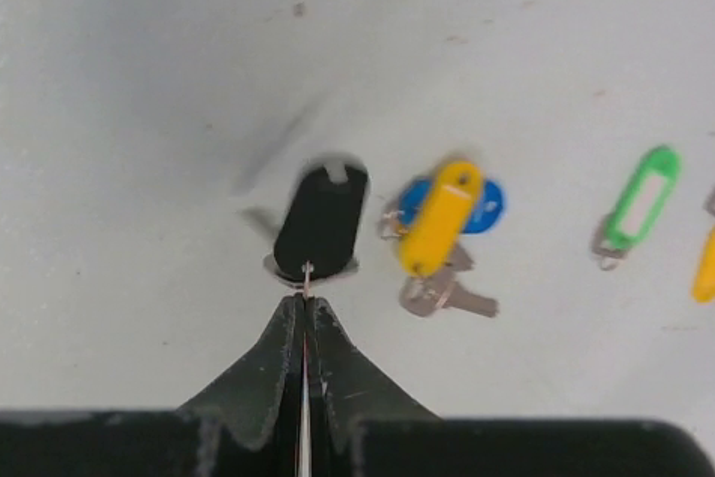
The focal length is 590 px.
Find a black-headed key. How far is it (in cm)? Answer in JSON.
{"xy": [319, 221], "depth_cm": 21.5}
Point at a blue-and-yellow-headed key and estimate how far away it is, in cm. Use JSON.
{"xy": [444, 220], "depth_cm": 22.6}
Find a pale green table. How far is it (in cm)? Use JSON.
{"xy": [47, 101], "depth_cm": 16.9}
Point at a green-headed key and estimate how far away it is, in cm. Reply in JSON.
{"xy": [637, 197], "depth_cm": 26.4}
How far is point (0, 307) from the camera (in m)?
0.189
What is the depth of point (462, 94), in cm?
21.5
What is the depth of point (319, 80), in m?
0.195
